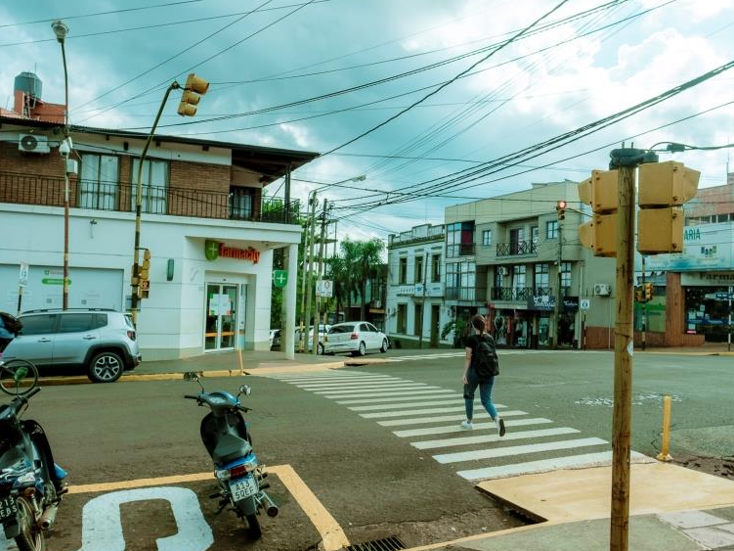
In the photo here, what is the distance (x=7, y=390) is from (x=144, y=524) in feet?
31.3

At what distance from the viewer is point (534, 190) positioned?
47.3m

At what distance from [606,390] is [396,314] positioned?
48065mm

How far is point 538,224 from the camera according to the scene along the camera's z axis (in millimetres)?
46526

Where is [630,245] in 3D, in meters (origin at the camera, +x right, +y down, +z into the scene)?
(1.67, -0.19, 4.04)

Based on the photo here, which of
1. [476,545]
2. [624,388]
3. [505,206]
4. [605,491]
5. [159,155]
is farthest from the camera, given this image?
[505,206]

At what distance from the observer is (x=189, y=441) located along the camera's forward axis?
29.7ft

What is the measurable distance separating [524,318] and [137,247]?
108 ft

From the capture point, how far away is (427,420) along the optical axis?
11042mm

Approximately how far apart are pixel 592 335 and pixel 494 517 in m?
36.4

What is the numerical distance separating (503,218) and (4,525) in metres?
46.5

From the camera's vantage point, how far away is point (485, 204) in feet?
169

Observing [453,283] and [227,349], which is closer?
[227,349]

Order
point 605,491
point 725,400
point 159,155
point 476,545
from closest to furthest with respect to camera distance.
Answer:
point 476,545 → point 605,491 → point 725,400 → point 159,155

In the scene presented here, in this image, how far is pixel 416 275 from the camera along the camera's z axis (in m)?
59.4

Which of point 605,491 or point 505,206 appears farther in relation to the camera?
point 505,206

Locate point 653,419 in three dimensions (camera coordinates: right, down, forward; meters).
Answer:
(5.07, 2.55, 11.25)

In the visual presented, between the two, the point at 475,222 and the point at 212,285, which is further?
the point at 475,222

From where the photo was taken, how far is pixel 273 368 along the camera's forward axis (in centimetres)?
2086

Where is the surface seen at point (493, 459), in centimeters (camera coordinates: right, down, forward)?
(168, 244, 857)

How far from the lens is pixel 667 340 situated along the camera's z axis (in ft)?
117

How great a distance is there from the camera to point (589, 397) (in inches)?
519

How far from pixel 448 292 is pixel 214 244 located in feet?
105
